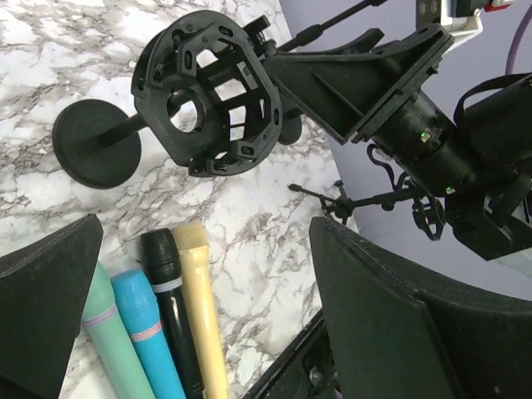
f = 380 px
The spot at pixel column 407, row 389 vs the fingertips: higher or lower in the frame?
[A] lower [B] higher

[A] lower

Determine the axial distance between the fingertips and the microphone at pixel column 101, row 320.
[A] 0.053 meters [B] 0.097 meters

[A] 0.053 meters

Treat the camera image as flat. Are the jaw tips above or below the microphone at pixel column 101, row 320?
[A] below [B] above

[B] above

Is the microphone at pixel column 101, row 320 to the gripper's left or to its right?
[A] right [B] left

[B] left

